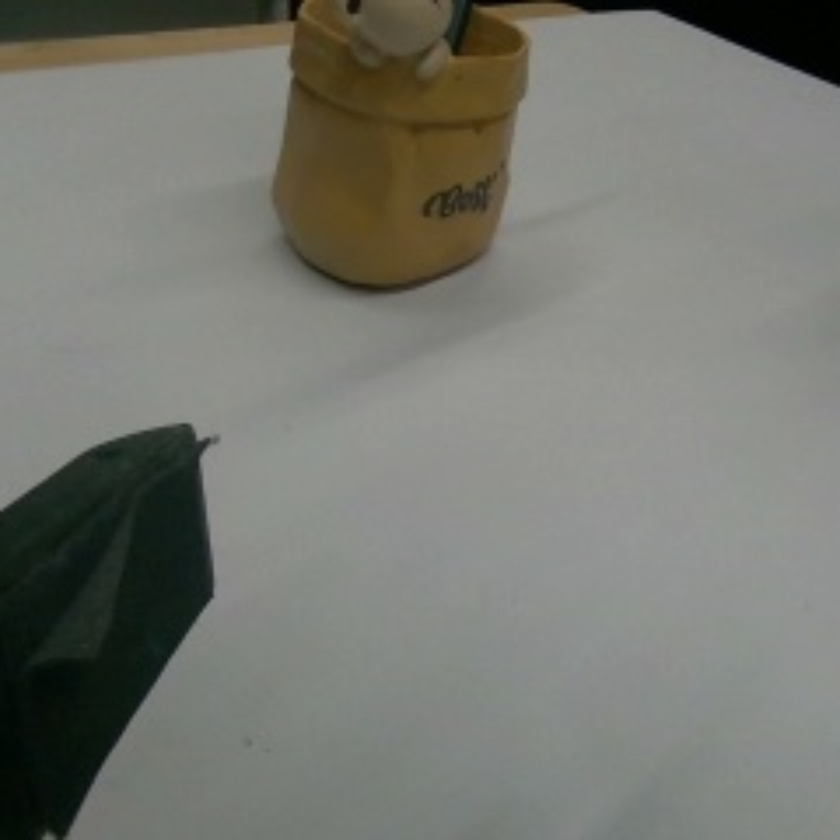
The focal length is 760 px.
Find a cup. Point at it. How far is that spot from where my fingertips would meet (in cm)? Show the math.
Where the fingertips would meet: pixel (552, 471), depth ≈ 11.4 cm
Cup: pixel (393, 176), depth ≈ 23.7 cm
Ahead = object depth - fingertip depth = 23.7 - 11.4 = 12.3 cm
Right of the fingertips ≈ -3.9 cm
Down from the fingertips ≈ -8.4 cm
Distance = sqrt(ahead^2 + right^2 + down^2) = sqrt(12.3^2 + (-3.9)^2 + (-8.4)^2) = 15.4 cm
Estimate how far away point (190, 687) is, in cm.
15.1
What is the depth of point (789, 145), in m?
0.445
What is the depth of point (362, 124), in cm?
22.9
